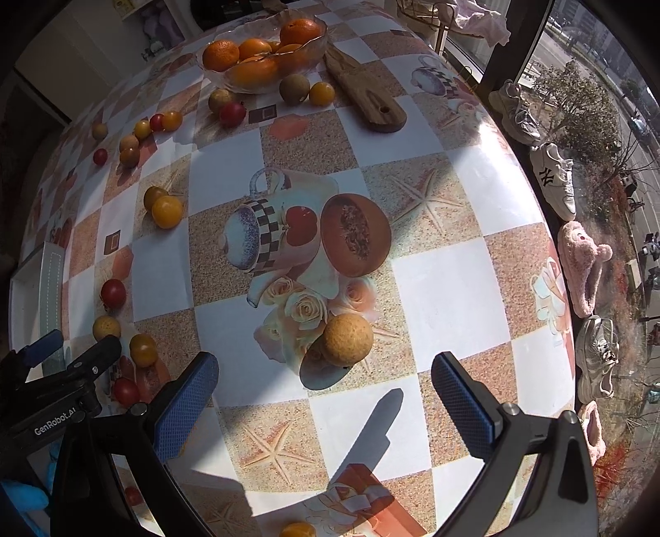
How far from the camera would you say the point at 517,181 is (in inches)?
5.27

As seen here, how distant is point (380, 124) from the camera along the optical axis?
0.496 ft

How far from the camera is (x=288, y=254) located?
0.488 feet

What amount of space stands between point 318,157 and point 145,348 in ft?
0.569

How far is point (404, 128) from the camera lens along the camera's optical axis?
6.14 inches

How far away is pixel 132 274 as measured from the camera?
0.526 feet

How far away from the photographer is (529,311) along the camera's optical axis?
119 millimetres

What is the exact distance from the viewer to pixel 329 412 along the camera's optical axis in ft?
0.426

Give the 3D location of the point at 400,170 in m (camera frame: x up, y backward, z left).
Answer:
(0.074, -0.151, -0.051)

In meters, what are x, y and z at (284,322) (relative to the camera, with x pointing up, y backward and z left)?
(-0.023, -0.142, 0.022)

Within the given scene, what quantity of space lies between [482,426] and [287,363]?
0.105 m

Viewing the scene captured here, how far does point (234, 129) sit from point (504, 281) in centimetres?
22.9

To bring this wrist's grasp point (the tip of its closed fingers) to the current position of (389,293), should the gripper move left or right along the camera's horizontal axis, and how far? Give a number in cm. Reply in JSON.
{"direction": "right", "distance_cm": 3.6}

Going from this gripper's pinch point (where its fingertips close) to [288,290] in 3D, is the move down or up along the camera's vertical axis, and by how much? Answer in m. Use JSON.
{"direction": "up", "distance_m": 0.032}

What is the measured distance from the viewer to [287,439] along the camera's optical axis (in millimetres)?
129

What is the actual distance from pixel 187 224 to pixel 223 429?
143 millimetres

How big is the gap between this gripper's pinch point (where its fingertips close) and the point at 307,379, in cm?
2.1

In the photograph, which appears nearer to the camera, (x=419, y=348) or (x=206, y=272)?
(x=419, y=348)

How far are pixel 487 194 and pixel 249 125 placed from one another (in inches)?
7.41

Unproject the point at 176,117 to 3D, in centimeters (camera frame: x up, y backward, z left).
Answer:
(15.8, -17.6, 14.2)

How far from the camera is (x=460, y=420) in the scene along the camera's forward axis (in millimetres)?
76

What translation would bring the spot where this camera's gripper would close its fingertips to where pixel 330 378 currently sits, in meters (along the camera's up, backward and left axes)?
(-0.017, -0.004, -0.002)

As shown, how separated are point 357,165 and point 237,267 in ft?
0.334

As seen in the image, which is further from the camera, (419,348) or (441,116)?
(441,116)
